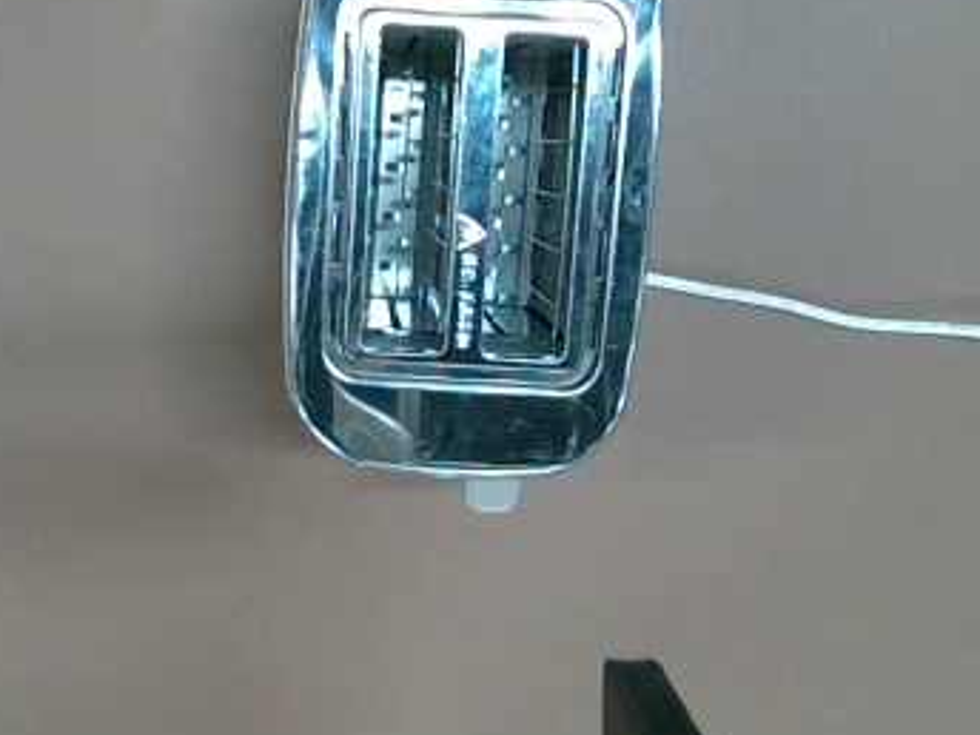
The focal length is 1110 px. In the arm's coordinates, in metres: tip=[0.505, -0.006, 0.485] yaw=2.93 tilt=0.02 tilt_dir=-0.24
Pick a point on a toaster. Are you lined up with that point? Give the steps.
Toaster: pixel (471, 223)
Where the gripper would land: (334, 336)
Offset right in the image ≈ 0.058 m
Offset up in the image ≈ 0.047 m
Image right, in the arm's axes = (cos(yaw), sin(yaw)) = (cos(2.93), sin(2.93)) = (-0.978, 0.210)
Image up, in the arm's axes = (-sin(yaw), cos(yaw)) = (-0.210, -0.978)
Move = offset right × image right + offset up × image up = 0.058 × (-0.978, 0.210) + 0.047 × (-0.210, -0.978) = (-0.067, -0.034) m
Target = tip + move = (0.505, -0.006) + (-0.067, -0.034) = (0.438, -0.040) m
Length of the move = √((-0.067)² + (-0.034)²) = 0.075 m
Lined up (within 0.02 m)? 0.075 ≥ 0.02, so no
